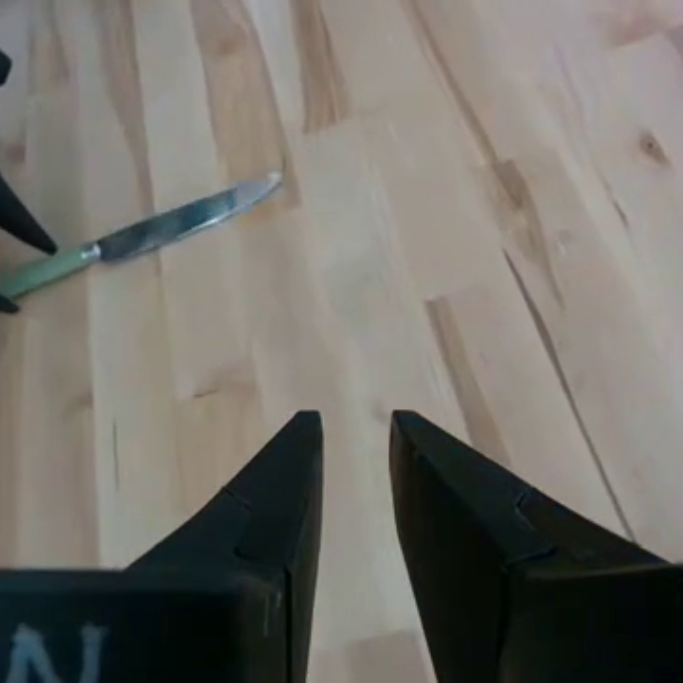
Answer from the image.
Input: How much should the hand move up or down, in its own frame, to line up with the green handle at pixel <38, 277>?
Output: down 0.039 m
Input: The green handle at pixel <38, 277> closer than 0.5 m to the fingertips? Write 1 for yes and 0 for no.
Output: 1
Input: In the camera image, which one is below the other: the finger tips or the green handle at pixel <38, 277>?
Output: the finger tips
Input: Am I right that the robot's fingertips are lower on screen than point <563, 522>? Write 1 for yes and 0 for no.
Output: 0
